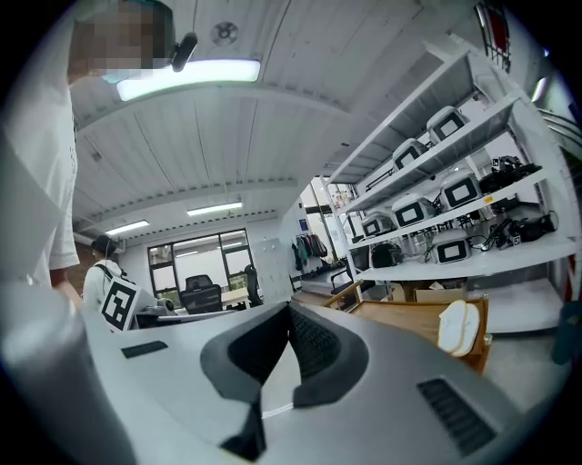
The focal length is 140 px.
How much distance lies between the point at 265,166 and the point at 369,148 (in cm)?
194.1

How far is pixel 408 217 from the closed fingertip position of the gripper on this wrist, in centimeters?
130.7

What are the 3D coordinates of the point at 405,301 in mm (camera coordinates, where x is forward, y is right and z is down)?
(990, 1082, 614)

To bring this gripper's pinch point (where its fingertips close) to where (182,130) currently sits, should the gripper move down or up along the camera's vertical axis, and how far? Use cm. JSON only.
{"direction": "up", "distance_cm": 138.0}

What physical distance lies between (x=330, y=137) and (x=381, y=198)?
53.88 inches

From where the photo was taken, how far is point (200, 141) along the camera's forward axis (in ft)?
4.873

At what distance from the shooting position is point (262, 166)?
96.98 inches

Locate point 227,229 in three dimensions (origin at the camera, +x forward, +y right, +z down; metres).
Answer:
(4.419, -2.087, -0.214)

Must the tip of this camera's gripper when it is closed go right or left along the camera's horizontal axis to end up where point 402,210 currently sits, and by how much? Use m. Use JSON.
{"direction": "right", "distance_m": 0.966}

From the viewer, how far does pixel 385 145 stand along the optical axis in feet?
3.589

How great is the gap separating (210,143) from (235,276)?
376.2cm

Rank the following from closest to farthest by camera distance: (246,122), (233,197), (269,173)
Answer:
(246,122) < (269,173) < (233,197)

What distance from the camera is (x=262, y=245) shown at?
13.613ft

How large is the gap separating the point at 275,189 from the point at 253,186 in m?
0.605

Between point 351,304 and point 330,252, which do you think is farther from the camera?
point 330,252

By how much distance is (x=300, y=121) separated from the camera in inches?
65.66

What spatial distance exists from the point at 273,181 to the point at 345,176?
185.3 centimetres

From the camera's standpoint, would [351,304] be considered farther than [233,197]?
No

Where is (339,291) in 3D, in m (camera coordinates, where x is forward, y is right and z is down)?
(1.870, 0.734, 0.814)

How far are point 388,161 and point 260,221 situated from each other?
4.021 metres

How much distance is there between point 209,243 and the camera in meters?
4.185

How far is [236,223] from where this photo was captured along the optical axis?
4.395 m

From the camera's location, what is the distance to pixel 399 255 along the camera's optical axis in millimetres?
1297

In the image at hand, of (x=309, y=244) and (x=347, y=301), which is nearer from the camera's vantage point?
(x=347, y=301)

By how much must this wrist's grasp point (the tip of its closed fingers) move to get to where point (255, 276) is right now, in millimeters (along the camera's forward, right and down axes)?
(2095, -566, 630)

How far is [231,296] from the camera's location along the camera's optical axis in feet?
5.977

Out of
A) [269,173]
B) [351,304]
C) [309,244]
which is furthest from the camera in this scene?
[309,244]
